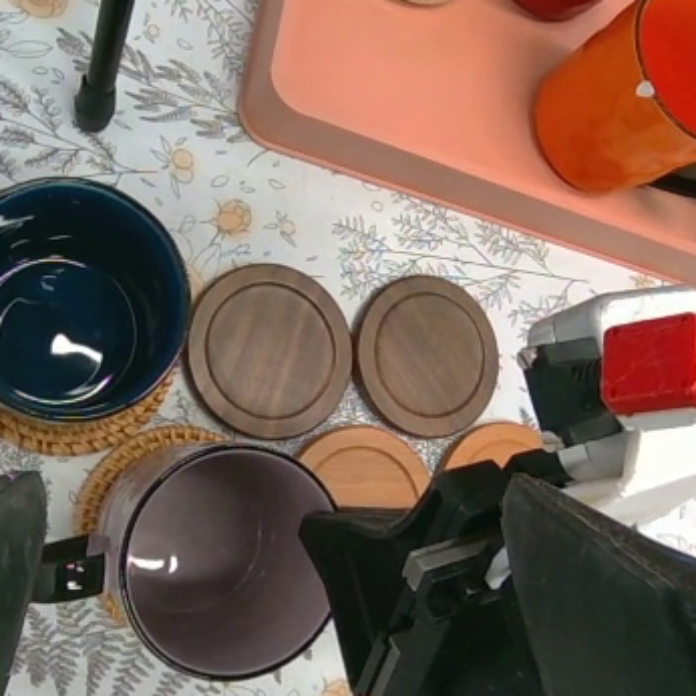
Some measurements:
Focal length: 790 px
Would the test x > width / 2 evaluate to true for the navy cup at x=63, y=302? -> No.
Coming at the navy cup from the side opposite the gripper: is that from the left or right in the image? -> Left.
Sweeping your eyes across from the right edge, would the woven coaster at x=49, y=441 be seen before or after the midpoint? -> After.
